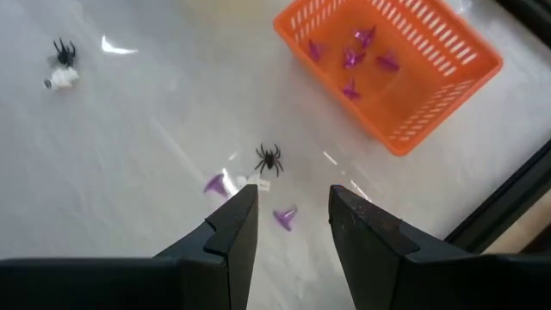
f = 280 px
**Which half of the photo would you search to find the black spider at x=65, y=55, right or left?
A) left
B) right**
A)

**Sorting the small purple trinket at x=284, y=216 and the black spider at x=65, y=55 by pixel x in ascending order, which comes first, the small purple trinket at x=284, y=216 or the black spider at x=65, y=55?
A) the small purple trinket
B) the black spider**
B)

